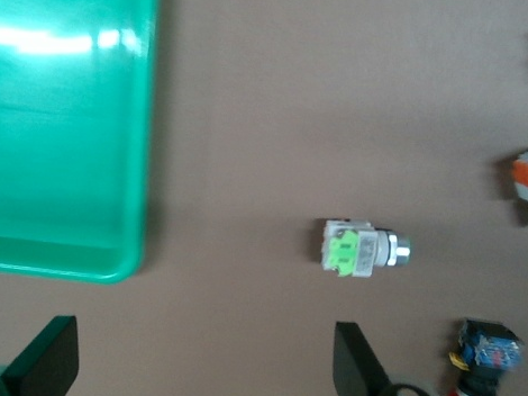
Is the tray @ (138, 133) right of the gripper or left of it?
left
